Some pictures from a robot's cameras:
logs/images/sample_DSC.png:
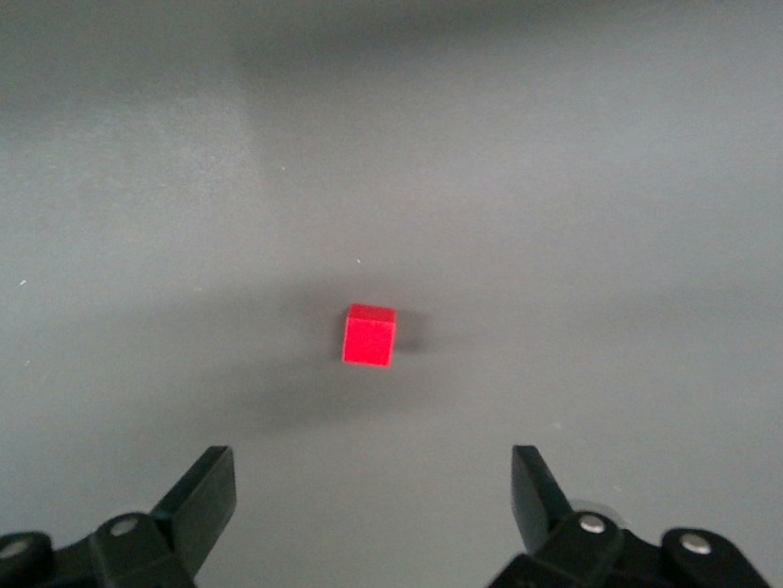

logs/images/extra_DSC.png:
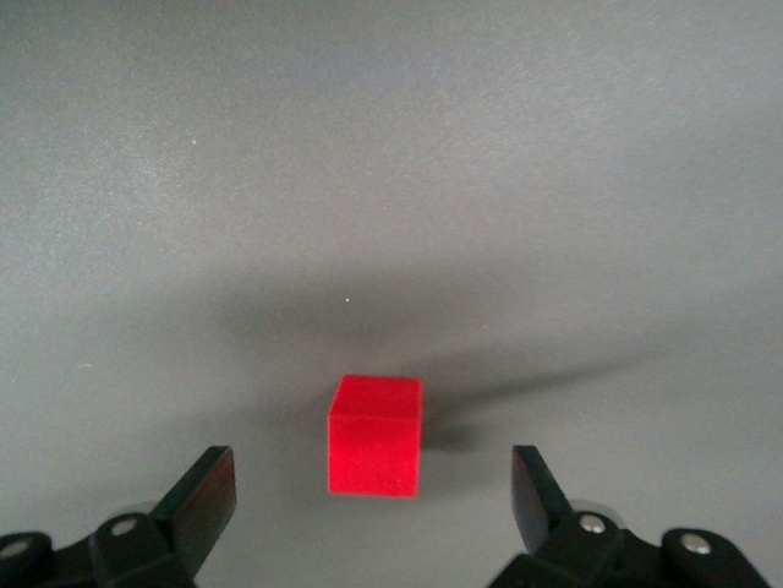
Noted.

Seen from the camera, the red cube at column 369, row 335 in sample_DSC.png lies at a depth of 342 millimeters.
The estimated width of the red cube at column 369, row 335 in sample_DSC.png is 36 millimeters.
